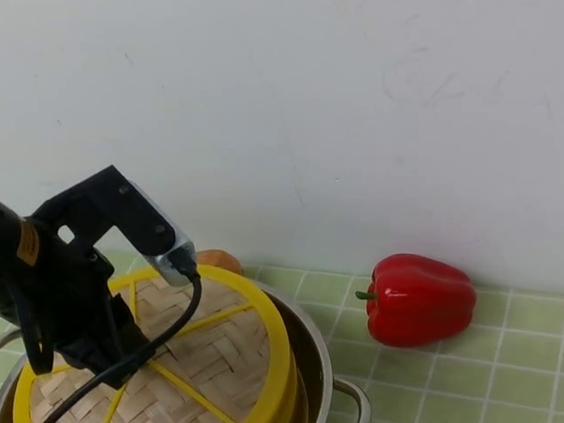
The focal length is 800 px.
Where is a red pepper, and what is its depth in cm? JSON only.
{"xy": [420, 295], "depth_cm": 65.3}
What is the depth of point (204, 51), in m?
0.654
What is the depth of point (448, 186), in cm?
66.2
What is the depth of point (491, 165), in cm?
63.2
